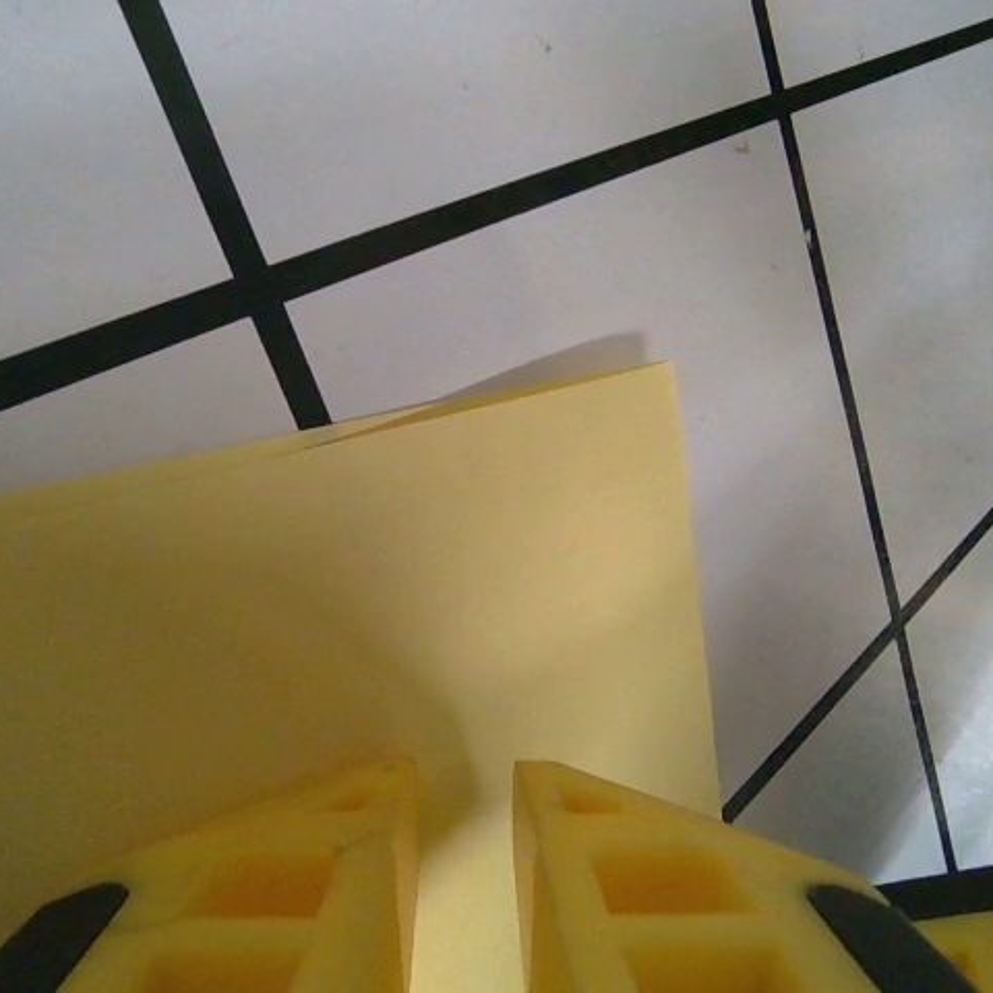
tool tip to the yellow paper sheet at (460, 590) along axis (inches) ... 0.6
